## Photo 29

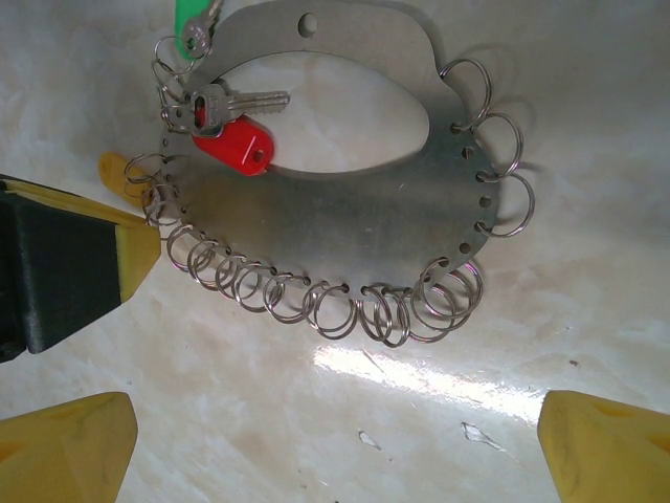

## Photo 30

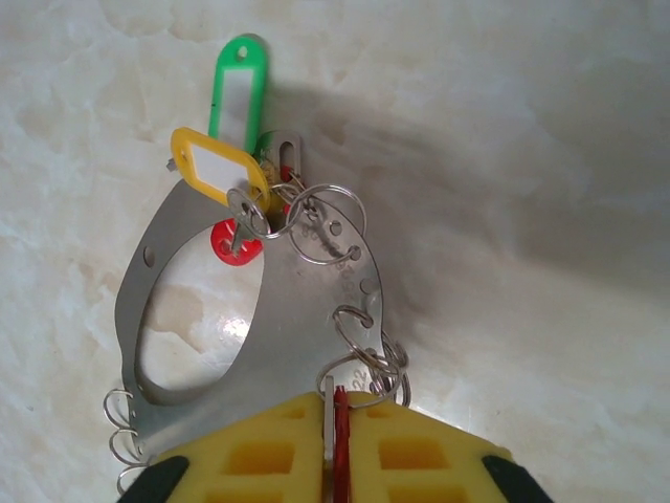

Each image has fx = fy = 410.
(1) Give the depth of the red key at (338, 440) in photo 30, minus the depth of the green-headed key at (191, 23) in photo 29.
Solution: -12.4 centimeters
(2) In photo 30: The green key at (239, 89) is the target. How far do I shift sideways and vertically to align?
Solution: 3.6 centimeters to the left, 6.2 centimeters up
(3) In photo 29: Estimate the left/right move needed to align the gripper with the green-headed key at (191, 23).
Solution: 6.9 centimeters to the left
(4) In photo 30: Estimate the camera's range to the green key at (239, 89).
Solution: approximately 15.2 centimeters
